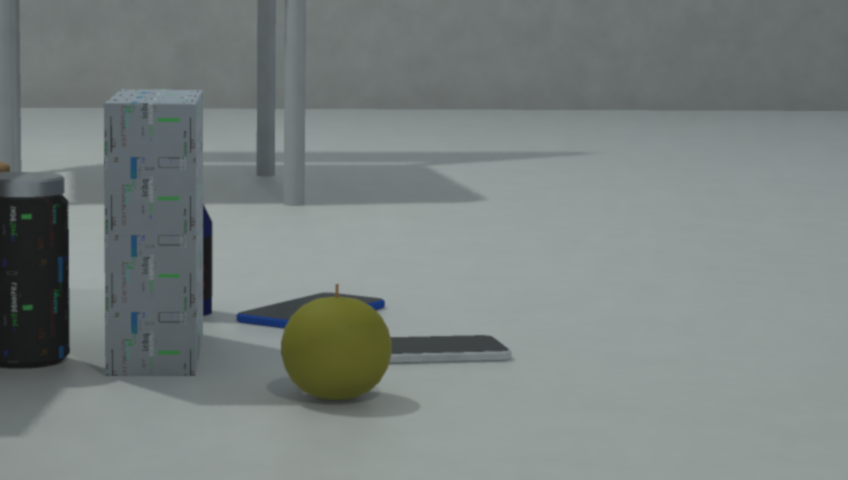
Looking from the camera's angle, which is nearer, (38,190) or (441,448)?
(441,448)

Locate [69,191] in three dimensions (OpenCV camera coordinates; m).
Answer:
(-0.495, -0.068, 2.728)

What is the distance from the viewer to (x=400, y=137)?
3.724 meters

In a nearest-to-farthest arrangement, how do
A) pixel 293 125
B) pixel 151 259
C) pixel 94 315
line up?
pixel 151 259
pixel 94 315
pixel 293 125

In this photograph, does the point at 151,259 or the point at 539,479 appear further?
the point at 151,259

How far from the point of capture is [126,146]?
146.8 centimetres

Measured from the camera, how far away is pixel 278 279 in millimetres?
1975

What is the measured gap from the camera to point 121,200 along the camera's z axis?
147.3 cm

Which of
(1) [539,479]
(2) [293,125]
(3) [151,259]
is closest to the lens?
(1) [539,479]

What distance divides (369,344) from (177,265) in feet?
0.599

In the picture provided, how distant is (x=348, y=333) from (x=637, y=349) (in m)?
0.340

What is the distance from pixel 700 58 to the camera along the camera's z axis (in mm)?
4616

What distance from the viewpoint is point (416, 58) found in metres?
4.494

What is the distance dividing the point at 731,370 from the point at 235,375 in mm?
393

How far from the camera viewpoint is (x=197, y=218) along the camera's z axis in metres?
1.518

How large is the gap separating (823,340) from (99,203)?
3.938ft

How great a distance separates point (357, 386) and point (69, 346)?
277 millimetres

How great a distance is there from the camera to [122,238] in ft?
4.846

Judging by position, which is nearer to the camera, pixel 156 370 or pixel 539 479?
pixel 539 479

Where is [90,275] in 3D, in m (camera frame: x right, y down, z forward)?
(-0.339, 0.036, 1.981)

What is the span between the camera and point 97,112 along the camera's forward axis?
4248 mm

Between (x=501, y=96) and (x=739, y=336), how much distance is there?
2.874 meters

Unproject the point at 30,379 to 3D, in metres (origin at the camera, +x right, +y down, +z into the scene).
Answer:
(-0.297, 0.105, 1.475)
